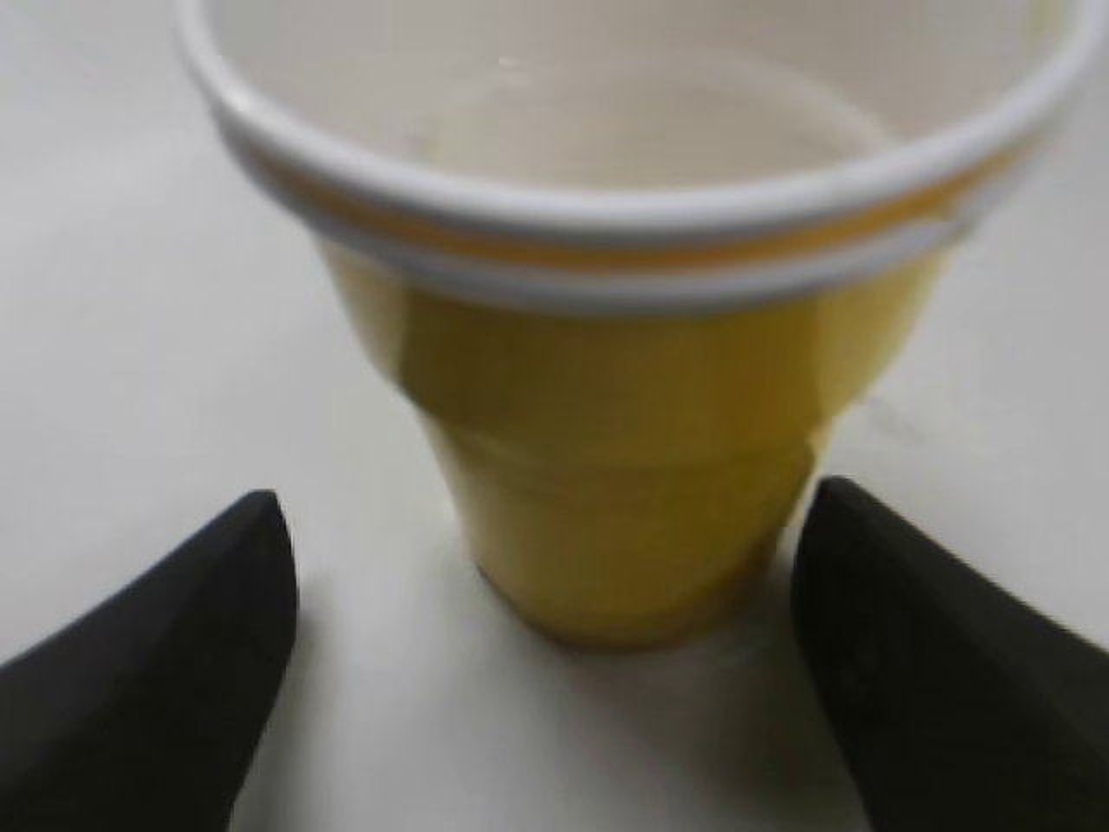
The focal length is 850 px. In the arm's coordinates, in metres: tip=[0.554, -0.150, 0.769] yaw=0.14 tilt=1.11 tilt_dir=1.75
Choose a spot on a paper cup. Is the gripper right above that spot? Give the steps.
Paper cup: at (607, 347)
Going straight down, the gripper lands at: (551, 570)
Offset right in the image ≈ 0.008 m
Offset up in the image ≈ -0.017 m, ignoring height (the point only appears above the landing spot because of the viewpoint)
Image right, in the arm's axes = (cos(yaw), sin(yaw)) = (cos(0.14), sin(0.14)) = (0.990, 0.140)
Image up, in the arm's axes = (-sin(yaw), cos(yaw)) = (-0.140, 0.990)
Move = offset right · image right + offset up · image up = 0.008 · (0.990, 0.140) + (-0.017) · (-0.140, 0.990) = (0.010, -0.016) m
Target = tip + move = (0.554, -0.150) + (0.010, -0.016) = (0.564, -0.166) m
Length of the move = √(0.010² + (-0.016)²) = 0.019 m
Lined up (within 0.02 m)? 0.019 < 0.02, so yes
